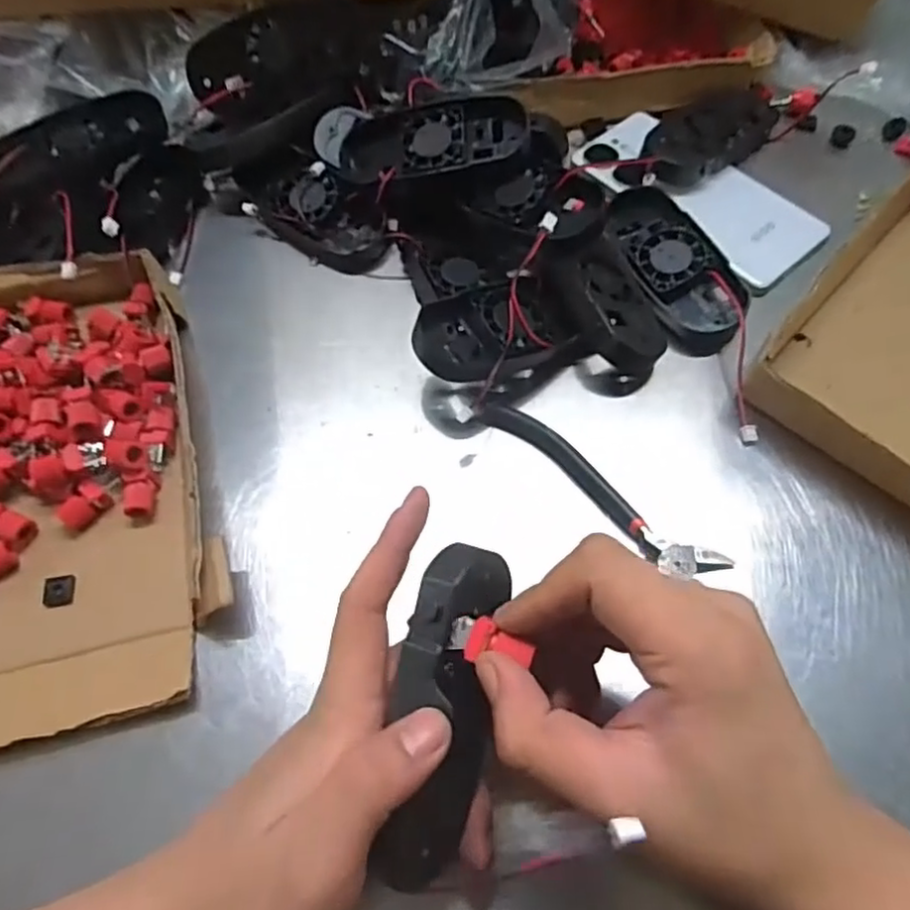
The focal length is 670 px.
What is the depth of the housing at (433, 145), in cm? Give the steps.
Endpoints: (339, 159), (529, 120)
Real span ~ 11.7 cm
Span in pixels = sqrt((529 - 339)**2 + (159 - 120)**2) = 194 px
Depth = focal length * real span / span in pixels = 670 * 11.7 / 194 = 40.4 cm
